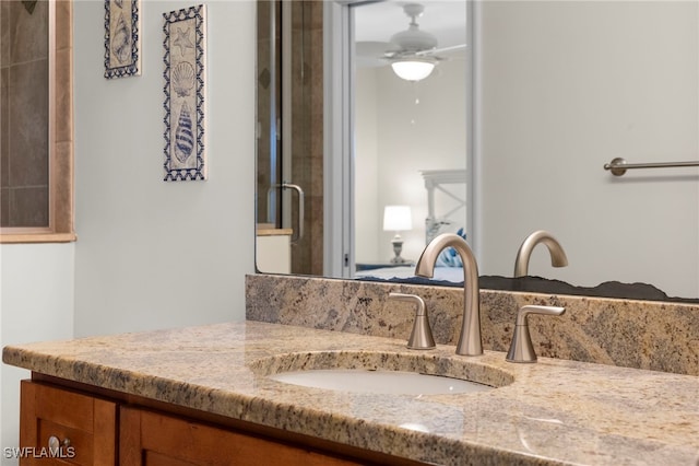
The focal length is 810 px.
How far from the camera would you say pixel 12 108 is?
7.93 feet

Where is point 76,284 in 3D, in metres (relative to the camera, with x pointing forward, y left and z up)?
(2.31, 0.78, -0.15)

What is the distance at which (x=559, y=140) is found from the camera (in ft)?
4.59

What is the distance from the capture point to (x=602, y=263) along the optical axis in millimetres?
1358

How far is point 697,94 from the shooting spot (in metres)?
1.27

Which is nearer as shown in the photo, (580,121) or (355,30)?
(580,121)

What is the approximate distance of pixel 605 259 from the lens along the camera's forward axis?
135 centimetres

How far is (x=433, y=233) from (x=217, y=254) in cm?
64

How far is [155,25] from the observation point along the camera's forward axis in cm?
209

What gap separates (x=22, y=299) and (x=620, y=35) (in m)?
1.67

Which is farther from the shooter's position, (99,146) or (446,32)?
(99,146)

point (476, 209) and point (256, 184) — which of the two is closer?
point (476, 209)

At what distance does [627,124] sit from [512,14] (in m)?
0.30

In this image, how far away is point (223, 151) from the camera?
196 centimetres

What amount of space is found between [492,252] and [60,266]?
1.34 m

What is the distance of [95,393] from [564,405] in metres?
0.78

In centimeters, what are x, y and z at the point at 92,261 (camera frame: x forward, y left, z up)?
(227, 72, -8)

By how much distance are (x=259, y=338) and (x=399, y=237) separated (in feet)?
1.12

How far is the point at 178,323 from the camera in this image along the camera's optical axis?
6.74ft

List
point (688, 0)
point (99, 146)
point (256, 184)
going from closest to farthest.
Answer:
point (688, 0), point (256, 184), point (99, 146)

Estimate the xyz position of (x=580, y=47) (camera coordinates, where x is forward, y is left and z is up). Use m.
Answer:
(1.39, -0.40, 0.32)

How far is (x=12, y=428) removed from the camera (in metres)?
2.18

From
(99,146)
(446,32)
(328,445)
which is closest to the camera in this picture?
(328,445)
